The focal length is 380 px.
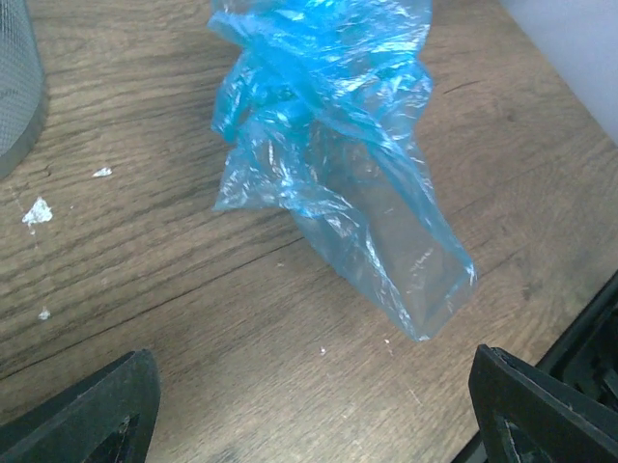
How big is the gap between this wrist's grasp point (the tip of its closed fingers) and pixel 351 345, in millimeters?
160

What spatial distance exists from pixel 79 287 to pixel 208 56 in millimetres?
203

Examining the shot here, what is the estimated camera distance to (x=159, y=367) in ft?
0.67

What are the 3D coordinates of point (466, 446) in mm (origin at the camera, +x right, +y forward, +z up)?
(103, 250, -141)

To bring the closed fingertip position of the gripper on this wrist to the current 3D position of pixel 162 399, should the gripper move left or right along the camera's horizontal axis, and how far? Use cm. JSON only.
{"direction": "left", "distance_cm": 8.0}

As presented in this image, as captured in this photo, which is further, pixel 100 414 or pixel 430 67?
pixel 430 67

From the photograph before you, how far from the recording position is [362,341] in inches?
9.95

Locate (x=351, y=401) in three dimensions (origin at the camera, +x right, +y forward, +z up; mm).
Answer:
(24, 234, -104)

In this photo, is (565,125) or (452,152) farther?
(565,125)

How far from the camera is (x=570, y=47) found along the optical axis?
53.4cm

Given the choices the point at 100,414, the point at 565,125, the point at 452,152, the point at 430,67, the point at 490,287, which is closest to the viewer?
the point at 100,414

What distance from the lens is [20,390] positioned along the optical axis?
7.05 inches

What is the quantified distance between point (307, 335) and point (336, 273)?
49 millimetres

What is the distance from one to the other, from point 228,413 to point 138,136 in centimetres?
18.5

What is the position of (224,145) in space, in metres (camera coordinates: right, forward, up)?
(-0.064, 0.275, 0.065)

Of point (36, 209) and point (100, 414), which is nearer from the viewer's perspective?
point (100, 414)

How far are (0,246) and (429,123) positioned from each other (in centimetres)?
34.7

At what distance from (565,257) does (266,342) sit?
1.010ft

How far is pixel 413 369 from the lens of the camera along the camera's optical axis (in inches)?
10.16

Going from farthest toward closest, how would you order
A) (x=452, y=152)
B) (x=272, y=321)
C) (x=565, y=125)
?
(x=565, y=125), (x=452, y=152), (x=272, y=321)

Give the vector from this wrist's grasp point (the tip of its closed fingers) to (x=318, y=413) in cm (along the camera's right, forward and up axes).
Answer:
(0.3, 12.9, -7.2)

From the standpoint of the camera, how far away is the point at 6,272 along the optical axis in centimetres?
19.6

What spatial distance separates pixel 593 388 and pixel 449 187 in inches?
7.74

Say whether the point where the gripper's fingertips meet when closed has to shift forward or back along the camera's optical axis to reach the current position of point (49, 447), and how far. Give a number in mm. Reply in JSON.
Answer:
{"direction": "back", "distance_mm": 37}

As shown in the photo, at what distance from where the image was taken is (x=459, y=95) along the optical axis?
407 mm

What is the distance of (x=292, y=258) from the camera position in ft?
0.85

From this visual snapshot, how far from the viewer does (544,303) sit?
1.078 ft
